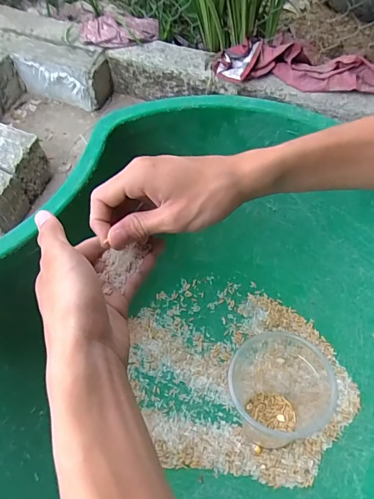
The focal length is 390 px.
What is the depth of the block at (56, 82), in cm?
131.7
